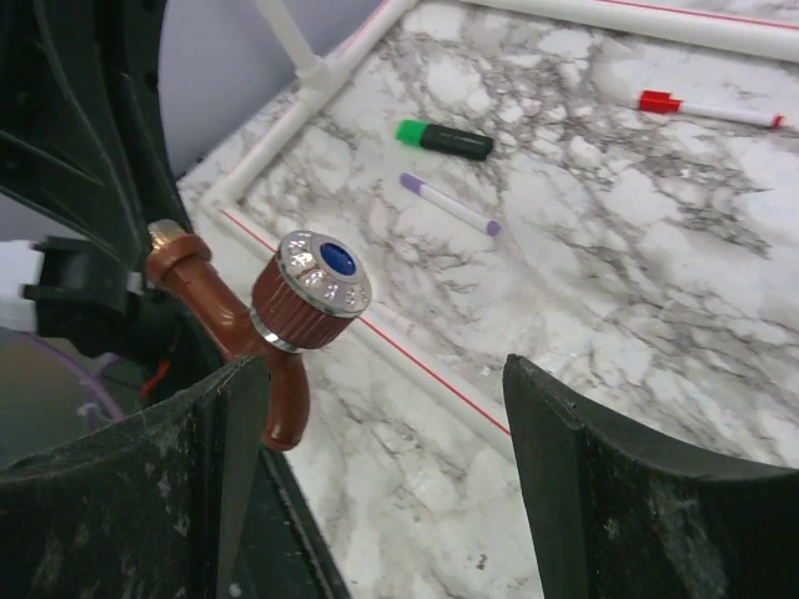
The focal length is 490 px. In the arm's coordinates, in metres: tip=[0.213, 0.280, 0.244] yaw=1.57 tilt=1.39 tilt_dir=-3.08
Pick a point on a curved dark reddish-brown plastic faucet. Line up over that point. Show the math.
Curved dark reddish-brown plastic faucet: pixel (312, 290)
Spot straight below the gripper: (511, 483)
Error right in the image: about -0.021 m
Error up in the image: about 0.026 m
Image right, in the arm's axes = (cos(yaw), sin(yaw)) = (cos(1.57), sin(1.57)) = (0.001, 1.000)
Image up, in the arm's axes = (-sin(yaw), cos(yaw)) = (-1.000, 0.001)
Move = error right * image right + error up * image up = -0.021 * (0.001, 1.000) + 0.026 * (-1.000, 0.001) = (-0.026, -0.021) m
New position = tip + move = (0.213, 0.280) + (-0.026, -0.021) = (0.187, 0.259) m
Length of the move = sqrt((-0.026)^2 + (-0.021)^2) = 0.033 m
Lined up before the move (within 0.02 m)? 0.033 >= 0.02, so no
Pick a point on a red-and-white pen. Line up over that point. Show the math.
Red-and-white pen: pixel (658, 102)
Spot straight below the gripper: (511, 483)
Error right in the image: about 0.164 m
Error up in the image: about 0.289 m
Image right, in the arm's axes = (cos(yaw), sin(yaw)) = (cos(1.57), sin(1.57)) = (0.001, 1.000)
Image up, in the arm's axes = (-sin(yaw), cos(yaw)) = (-1.000, 0.001)
Move = error right * image right + error up * image up = 0.164 * (0.001, 1.000) + 0.289 * (-1.000, 0.001) = (-0.289, 0.164) m
New position = tip + move = (0.213, 0.280) + (-0.289, 0.164) = (-0.076, 0.444) m
Length of the move = sqrt((-0.289)^2 + 0.164^2) = 0.332 m
Lined up before the move (within 0.02 m)? 0.332 >= 0.02, so no
